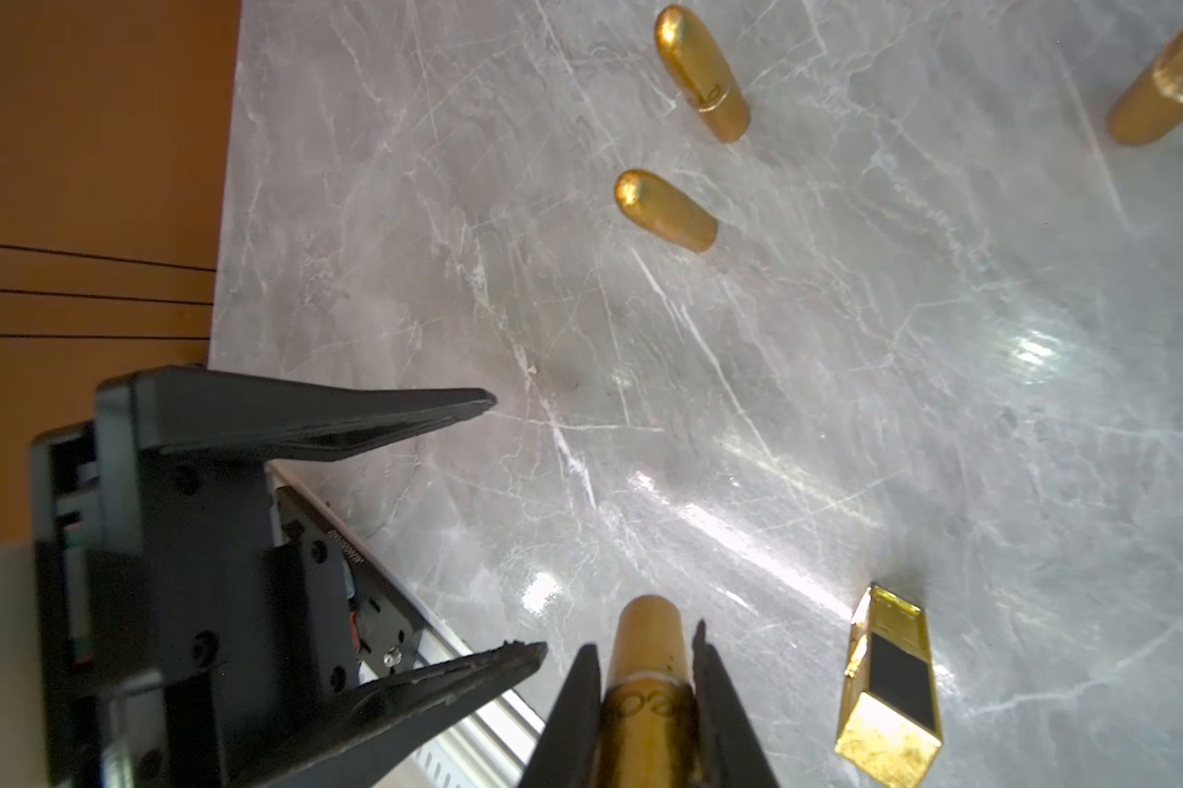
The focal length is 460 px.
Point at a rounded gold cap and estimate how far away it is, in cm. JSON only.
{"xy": [687, 47], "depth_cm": 15.7}
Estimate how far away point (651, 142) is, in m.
0.236
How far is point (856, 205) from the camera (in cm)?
19.6
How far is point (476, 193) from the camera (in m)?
0.292
